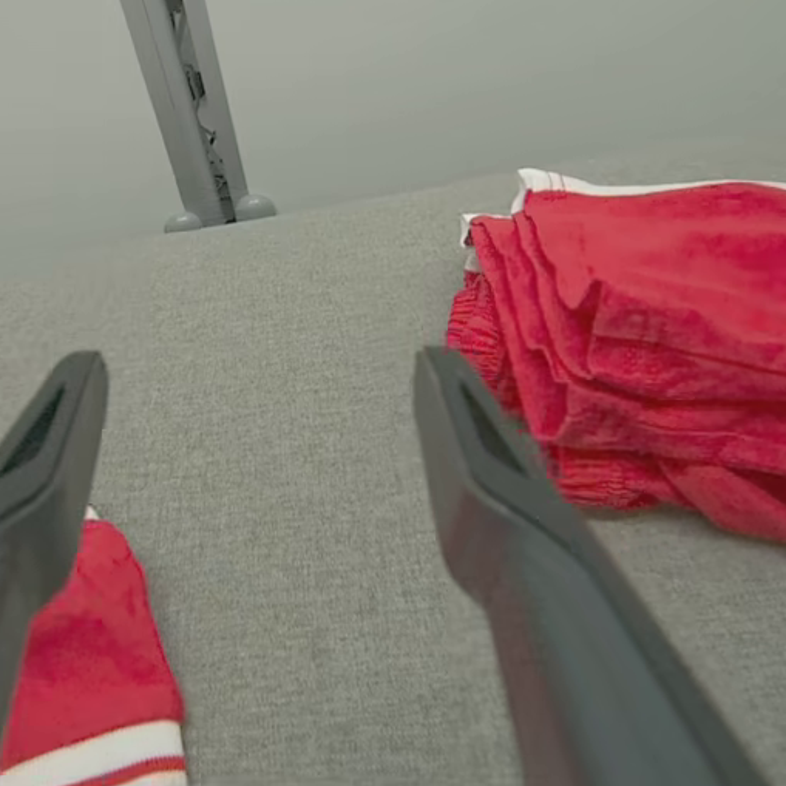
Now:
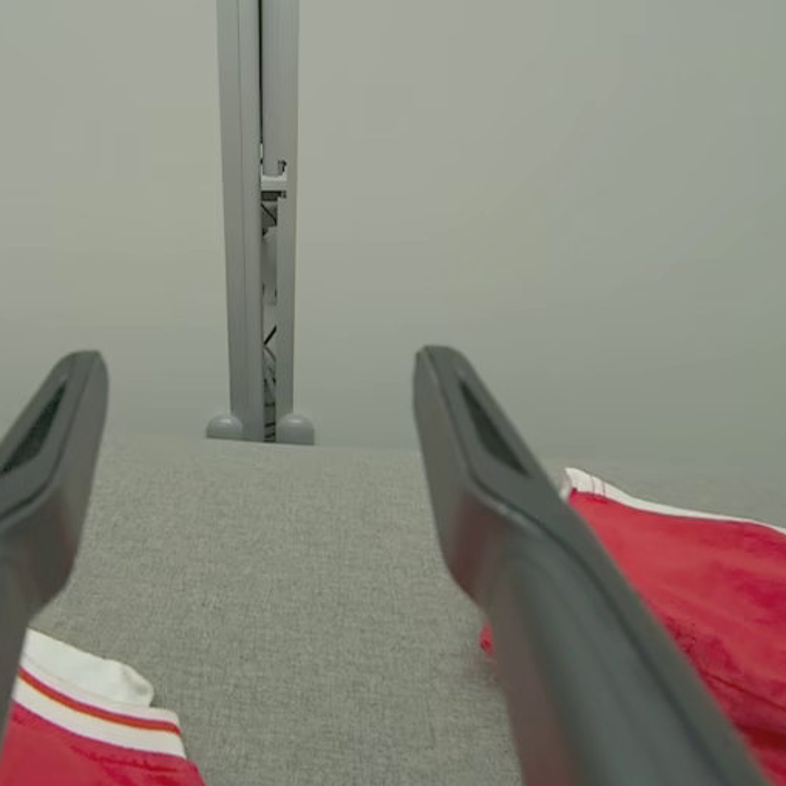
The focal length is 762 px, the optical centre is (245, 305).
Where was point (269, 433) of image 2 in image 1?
[228, 221]
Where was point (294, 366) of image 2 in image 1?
[238, 150]
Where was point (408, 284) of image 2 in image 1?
[342, 26]
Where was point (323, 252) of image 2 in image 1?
[241, 10]
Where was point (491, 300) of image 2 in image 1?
[436, 23]
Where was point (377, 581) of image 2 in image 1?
[329, 338]
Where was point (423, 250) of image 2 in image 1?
out of view
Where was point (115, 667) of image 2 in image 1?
hidden
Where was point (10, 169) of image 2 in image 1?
out of view
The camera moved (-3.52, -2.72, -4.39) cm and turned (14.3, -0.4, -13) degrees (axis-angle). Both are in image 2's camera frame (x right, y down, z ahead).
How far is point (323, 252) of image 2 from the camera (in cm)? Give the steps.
Match in image 1: (241, 10)
Lens distortion: small
Without the rotation = (241, 10) rotated by (-14.3, 0.4, 13) degrees = (288, 218)
Disparity in x = 288 - 323 = -35 px
Pixels from centre = 288 - 245 = 43 px
Depth = (focal length * move right - pixels from centre * move ahead) / disparity = (762 * (-3.52) - 43 * (-4.39)) / (-35) = (-2682.24 - (-188.77)) / (-35) = -2493.47 / (-35) = 71.2 cm
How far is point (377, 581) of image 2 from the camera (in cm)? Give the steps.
Match in image 1: (329, 338)
Lens distortion: small
Without the rotation = (329, 338) rotated by (-14.3, 0.4, 13) degrees = (306, 553)
Disparity in x = 306 - 377 = -71 px
Pixels from centre = 306 - 245 = 61 px
Depth = (focal length * move right - pixels from centre * move ahead) / disparity = (762 * (-3.52) - 61 * (-4.39)) / (-71) = (-2682.24 - (-267.79)) / (-71) = -2414.45 / (-71) = 34.0 cm
